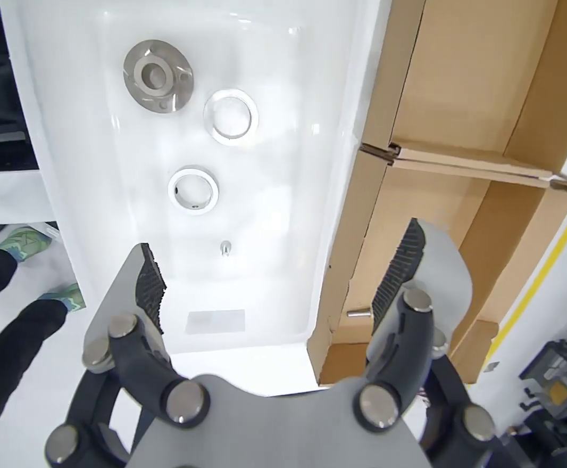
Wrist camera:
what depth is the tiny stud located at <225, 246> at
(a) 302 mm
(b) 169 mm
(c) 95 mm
a
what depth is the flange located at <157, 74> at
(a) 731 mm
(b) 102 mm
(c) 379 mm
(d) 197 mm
d
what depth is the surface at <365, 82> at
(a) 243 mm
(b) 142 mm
a
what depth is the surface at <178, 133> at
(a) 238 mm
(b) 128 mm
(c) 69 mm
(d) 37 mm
a
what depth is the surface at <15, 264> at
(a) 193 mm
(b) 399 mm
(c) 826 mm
c
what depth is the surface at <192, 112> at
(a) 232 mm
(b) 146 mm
a
